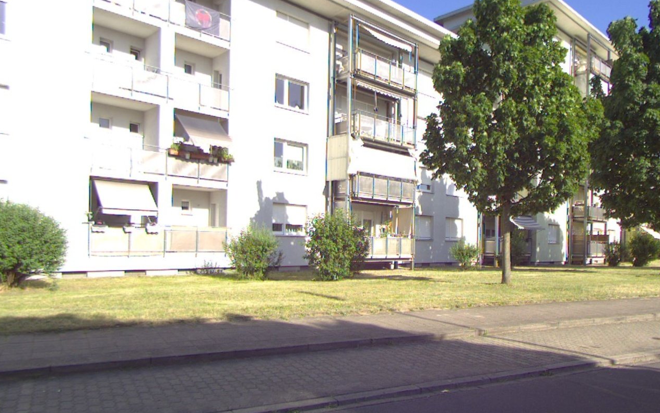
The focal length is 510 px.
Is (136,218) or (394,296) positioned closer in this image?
(394,296)

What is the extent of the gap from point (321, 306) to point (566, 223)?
3545 centimetres

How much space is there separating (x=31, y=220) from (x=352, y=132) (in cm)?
1448

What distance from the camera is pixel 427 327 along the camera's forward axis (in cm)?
810

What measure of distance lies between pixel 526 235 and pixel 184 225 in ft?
80.2

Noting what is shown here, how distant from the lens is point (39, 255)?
43.0 feet

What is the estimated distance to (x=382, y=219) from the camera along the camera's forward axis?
91.6 ft

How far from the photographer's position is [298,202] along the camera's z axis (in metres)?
24.3

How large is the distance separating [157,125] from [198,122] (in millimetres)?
1490

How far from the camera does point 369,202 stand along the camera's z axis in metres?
27.8

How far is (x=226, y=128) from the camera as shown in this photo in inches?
851

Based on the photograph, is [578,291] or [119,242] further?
[119,242]

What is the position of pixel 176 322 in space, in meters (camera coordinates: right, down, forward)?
(-2.32, 1.69, 7.84)

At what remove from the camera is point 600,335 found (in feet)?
27.1

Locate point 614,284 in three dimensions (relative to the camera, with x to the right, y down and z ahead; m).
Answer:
(8.37, 2.17, 14.57)

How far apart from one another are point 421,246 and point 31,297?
75.4 ft

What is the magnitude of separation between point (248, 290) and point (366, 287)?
2892 millimetres

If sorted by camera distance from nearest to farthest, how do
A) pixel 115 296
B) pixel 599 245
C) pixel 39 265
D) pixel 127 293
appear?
pixel 115 296 < pixel 127 293 < pixel 39 265 < pixel 599 245

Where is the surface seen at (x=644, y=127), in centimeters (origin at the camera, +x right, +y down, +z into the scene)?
(1284, -310, 2055)

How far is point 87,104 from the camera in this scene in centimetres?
1942

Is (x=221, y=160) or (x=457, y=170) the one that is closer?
(x=457, y=170)

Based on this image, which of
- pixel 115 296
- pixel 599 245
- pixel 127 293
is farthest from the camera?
pixel 599 245

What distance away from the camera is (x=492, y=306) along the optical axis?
10.2 meters
